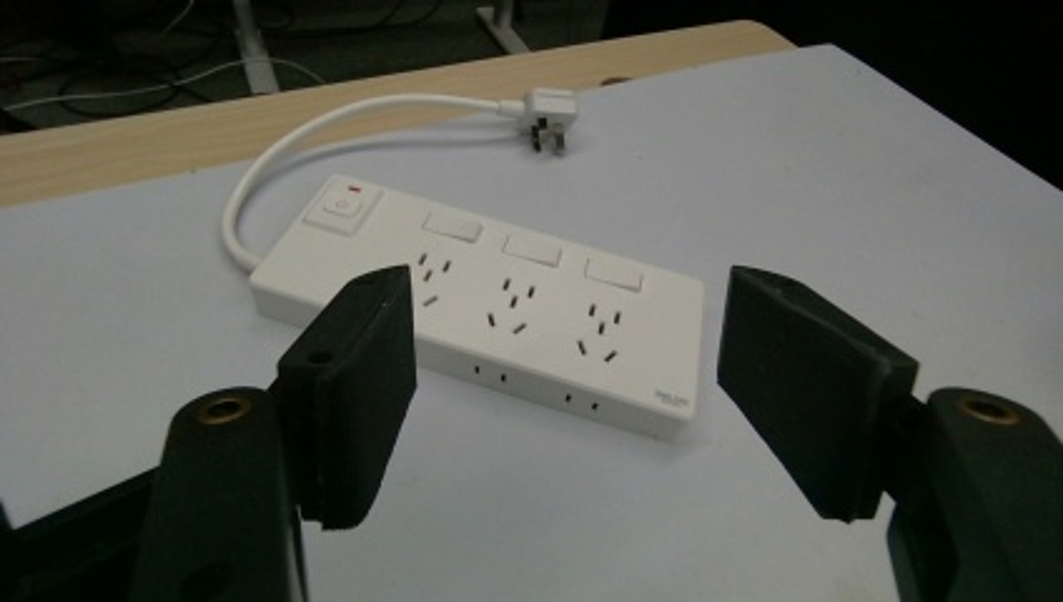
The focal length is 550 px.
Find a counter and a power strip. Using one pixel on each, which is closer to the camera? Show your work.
Counter: at (813, 189), depth: about 39.2 cm
Power strip: at (502, 312), depth: about 25.8 cm
Depths: 25.8 < 39.2
Closer: power strip
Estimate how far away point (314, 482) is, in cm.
7.5
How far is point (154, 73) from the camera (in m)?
1.40
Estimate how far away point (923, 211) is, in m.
0.40
